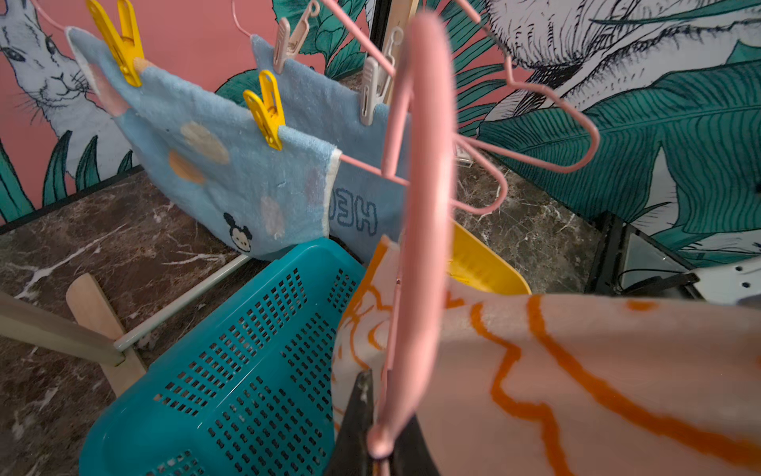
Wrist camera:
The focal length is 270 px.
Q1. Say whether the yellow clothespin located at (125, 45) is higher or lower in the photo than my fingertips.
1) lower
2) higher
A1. 2

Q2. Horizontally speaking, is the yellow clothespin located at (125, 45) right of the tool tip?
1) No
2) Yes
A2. 1

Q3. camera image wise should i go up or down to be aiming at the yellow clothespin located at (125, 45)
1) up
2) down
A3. 1

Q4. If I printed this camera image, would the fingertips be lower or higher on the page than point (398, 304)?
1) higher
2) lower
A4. 2

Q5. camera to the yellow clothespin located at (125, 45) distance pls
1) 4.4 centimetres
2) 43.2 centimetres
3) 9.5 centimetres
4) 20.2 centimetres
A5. 4

